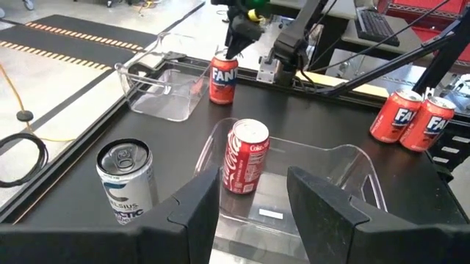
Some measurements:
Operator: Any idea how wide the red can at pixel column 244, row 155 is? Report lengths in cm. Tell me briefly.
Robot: It measures about 6.2 centimetres.
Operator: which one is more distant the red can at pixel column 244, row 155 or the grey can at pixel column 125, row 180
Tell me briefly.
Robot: The red can.
